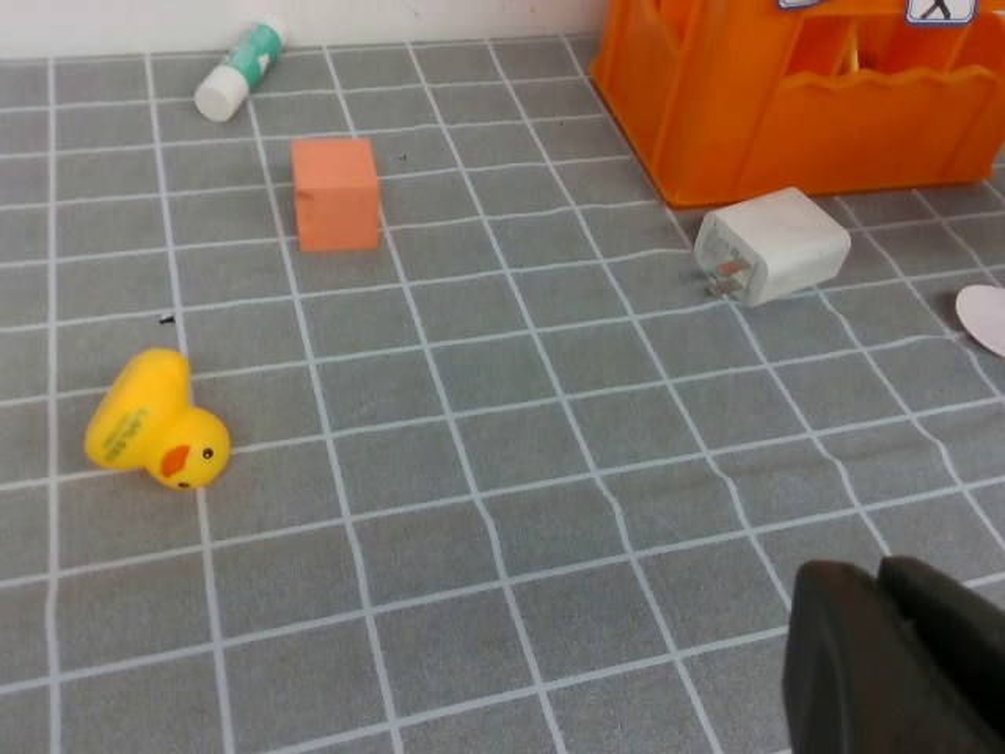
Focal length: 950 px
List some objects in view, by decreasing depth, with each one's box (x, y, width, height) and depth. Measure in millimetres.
white green glue stick: [195, 19, 92, 104], 499 mm
orange plastic crate: [592, 0, 413, 206], 445 mm
white power adapter: [696, 188, 155, 118], 438 mm
orange block: [292, 138, 88, 113], 423 mm
yellow rubber duck: [85, 349, 146, 141], 324 mm

